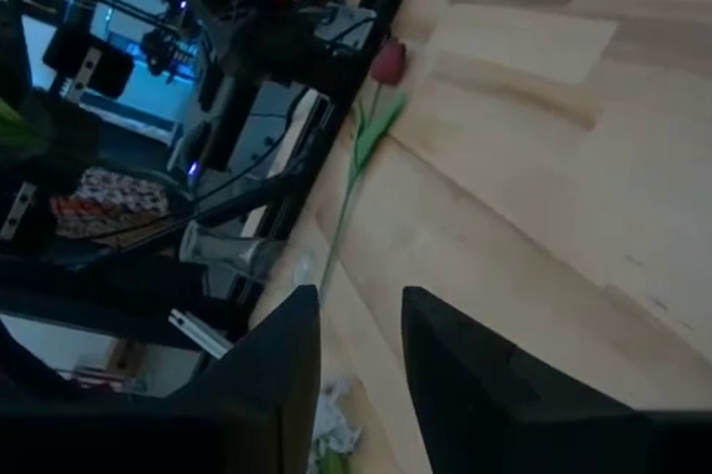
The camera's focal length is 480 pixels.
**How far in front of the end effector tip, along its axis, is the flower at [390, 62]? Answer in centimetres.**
Approx. 42.9 cm

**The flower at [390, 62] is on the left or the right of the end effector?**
Right

